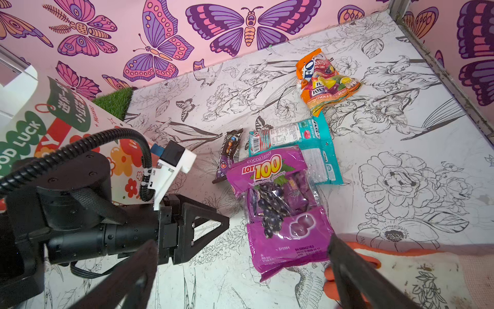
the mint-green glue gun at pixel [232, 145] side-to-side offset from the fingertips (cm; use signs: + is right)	no mint-green glue gun in view
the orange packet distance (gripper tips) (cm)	36.4
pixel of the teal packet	[318, 149]
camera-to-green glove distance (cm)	green glove not visible
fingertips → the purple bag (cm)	16.7
